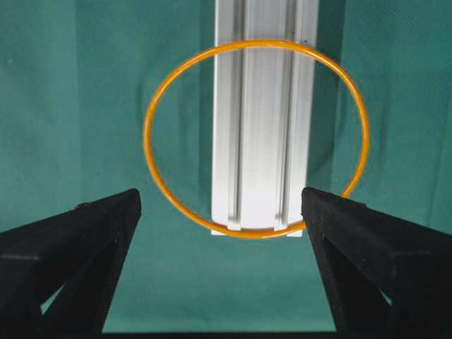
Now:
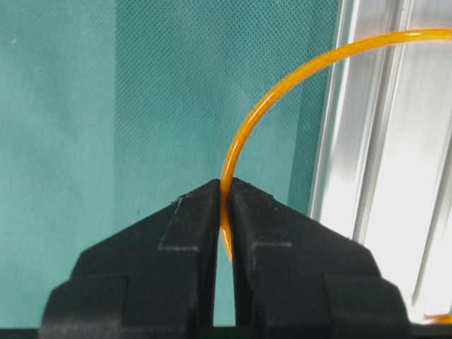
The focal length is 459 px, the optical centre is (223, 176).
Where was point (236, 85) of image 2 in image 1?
[156, 81]
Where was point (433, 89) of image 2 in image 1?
[270, 73]
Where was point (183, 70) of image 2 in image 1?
[121, 73]
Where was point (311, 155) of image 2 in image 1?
[212, 124]
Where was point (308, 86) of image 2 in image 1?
[203, 79]
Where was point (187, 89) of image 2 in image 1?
[124, 86]
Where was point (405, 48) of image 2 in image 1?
[250, 50]
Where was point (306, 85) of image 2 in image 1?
[202, 78]
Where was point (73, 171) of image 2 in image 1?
[53, 147]
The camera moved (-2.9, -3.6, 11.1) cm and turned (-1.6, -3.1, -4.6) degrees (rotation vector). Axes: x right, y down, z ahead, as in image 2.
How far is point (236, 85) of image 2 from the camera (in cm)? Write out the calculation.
In image 1: (156, 81)
Lens distortion: small
Without the rotation = (156, 81) rotated by (1.6, 3.1, 4.6) degrees = (189, 64)
Shift in x = 189 - 236 = -47 px
Pixels from centre = 189 - 223 = -34 px
Depth = (focal length * move right - pixels from centre * move ahead) / shift = (459 * (-2.9) - (-34) * 11.1) / (-47) = (-1331.1 - (-377.4)) / (-47) = -953.7 / (-47) = 20.3 cm
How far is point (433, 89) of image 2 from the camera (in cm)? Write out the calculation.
In image 1: (270, 73)
Lens distortion: small
Without the rotation = (270, 73) rotated by (1.6, 3.1, 4.6) degrees = (304, 64)
Shift in x = 304 - 433 = -129 px
Pixels from centre = 304 - 223 = 81 px
Depth = (focal length * move right - pixels from centre * move ahead) / shift = (459 * (-2.9) - 81 * 11.1) / (-129) = (-1331.1 - 899.1) / (-129) = -2230.2 / (-129) = 17.3 cm
